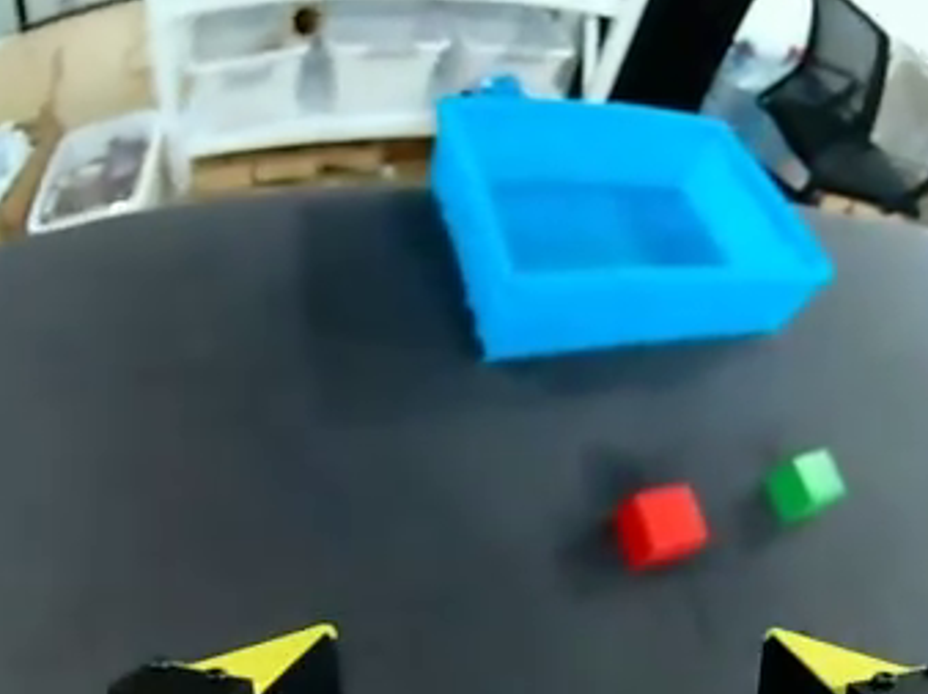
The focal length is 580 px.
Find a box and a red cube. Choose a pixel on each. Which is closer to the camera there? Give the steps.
Box: at (613, 248), depth ≈ 39.0 cm
Red cube: at (660, 525), depth ≈ 26.5 cm
Comparison: 26.5 < 39.0
Closer to the camera: red cube
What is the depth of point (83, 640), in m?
0.181
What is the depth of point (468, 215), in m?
0.301
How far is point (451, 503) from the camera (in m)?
0.271
